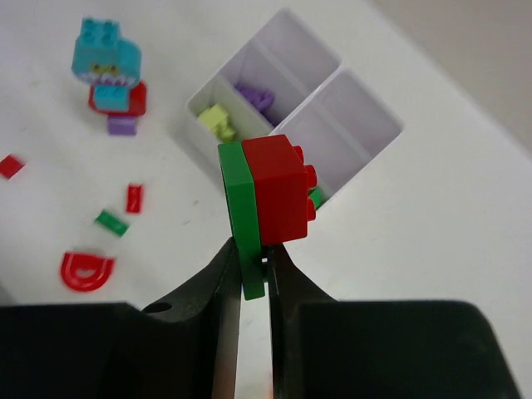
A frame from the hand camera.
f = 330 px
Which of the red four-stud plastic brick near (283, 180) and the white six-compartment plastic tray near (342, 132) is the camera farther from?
white six-compartment plastic tray

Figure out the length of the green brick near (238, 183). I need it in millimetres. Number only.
67

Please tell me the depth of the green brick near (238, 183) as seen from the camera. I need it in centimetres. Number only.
11.3

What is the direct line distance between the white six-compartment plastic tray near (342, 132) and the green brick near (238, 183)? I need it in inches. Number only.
10.4

